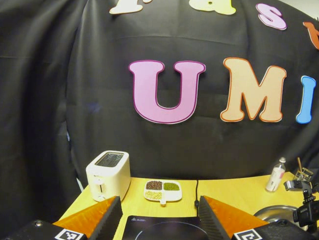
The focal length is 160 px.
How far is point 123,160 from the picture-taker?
56.3 centimetres

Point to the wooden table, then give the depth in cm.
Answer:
(234, 191), 56.4 cm

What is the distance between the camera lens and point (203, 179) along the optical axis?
70.7 centimetres

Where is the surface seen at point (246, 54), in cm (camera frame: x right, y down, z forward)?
(37.4, -32.8, 54.9)

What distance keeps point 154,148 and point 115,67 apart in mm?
436

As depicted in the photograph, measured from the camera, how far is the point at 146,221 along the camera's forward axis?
1.178 feet

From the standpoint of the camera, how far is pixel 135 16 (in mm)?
569

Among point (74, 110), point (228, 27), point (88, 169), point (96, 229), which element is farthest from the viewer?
point (74, 110)

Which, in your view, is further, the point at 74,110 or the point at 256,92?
the point at 74,110

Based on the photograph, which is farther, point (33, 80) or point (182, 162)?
point (182, 162)

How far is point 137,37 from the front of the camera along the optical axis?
0.588 m

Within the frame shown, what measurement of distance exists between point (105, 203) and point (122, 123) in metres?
0.572

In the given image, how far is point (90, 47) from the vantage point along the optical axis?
0.610 metres

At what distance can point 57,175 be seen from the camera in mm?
611

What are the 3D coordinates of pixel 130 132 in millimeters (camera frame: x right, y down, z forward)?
(-127, 59, 679)

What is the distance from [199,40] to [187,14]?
164mm

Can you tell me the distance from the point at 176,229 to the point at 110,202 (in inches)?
13.48

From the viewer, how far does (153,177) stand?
2.395 feet
